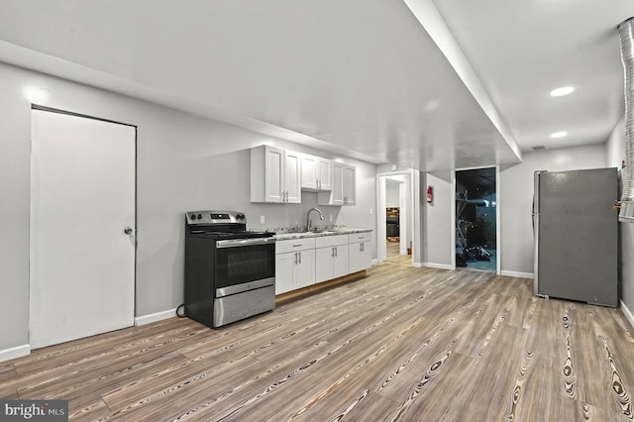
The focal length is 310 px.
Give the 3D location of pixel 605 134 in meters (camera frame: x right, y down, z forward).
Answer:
(4.14, -1.10, 4.44)

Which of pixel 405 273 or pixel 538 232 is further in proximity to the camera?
pixel 405 273

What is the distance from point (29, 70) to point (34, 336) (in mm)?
2198

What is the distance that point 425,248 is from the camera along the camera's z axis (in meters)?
6.69

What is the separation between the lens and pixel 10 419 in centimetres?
176

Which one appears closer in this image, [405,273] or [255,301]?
[255,301]

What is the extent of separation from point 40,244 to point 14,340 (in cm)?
76

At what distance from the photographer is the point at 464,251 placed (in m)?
7.04

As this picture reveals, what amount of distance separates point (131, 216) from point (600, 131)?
6036 millimetres

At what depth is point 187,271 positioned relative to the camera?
349cm

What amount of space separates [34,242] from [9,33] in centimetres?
169

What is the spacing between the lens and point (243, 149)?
13.8 feet

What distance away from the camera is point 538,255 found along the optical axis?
4301 mm

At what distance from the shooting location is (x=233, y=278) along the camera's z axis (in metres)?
3.26

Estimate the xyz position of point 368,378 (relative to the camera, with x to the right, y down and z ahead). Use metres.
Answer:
(0.35, 1.15, 2.12)

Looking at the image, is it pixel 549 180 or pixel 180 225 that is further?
pixel 549 180

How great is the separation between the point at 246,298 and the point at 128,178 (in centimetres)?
172

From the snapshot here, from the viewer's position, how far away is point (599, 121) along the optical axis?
3.82 metres

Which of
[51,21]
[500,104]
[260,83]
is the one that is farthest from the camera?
[500,104]

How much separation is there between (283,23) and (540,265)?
455cm

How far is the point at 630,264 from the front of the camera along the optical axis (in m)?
3.38

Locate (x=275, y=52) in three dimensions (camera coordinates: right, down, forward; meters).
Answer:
(-0.25, -0.96, 1.89)

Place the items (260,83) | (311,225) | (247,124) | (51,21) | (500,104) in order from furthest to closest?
(311,225)
(247,124)
(500,104)
(260,83)
(51,21)
